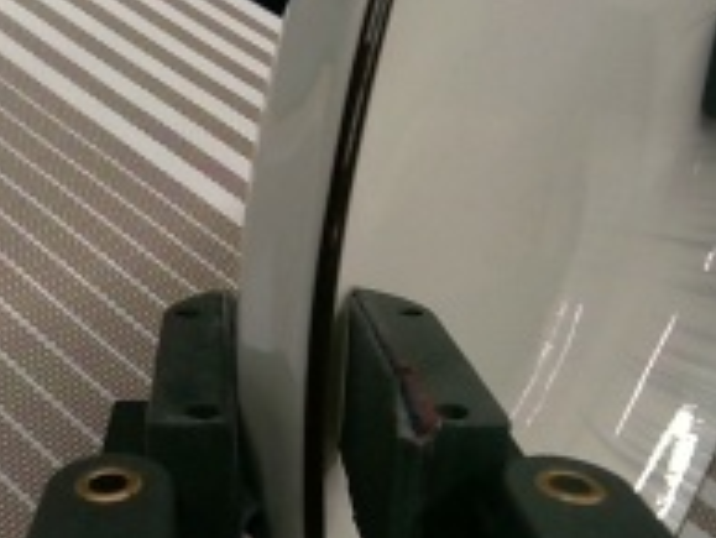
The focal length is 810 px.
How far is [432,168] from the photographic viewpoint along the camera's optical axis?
0.145m

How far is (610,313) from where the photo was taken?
0.702 ft

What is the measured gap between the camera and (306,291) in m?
0.078

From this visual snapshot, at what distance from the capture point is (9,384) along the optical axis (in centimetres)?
20.8

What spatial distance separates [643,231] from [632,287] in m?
0.014

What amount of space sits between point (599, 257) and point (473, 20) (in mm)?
84

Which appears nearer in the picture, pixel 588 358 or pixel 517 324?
pixel 517 324

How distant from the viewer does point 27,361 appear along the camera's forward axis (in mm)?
216

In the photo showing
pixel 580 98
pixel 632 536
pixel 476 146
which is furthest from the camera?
pixel 580 98

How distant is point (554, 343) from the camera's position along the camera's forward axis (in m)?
0.208

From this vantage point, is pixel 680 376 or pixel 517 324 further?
pixel 680 376

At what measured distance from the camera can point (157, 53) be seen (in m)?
0.351

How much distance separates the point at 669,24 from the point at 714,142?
3.7 cm

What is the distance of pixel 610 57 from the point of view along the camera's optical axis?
7.08 inches

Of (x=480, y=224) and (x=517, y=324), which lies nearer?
(x=480, y=224)

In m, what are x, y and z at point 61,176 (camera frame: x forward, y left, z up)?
(0.275, 0.105, 0.033)

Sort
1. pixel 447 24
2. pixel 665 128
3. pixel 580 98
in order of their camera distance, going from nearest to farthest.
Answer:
pixel 447 24, pixel 580 98, pixel 665 128

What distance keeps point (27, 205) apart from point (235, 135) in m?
0.096

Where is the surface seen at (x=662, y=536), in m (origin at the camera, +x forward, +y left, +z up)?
(0.070, -0.025, -0.022)

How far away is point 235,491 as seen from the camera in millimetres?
78

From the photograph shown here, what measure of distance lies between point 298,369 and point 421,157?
0.226ft

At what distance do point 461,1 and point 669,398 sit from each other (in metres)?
0.136

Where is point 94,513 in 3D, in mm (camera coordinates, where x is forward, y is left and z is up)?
(64, 22, -21)
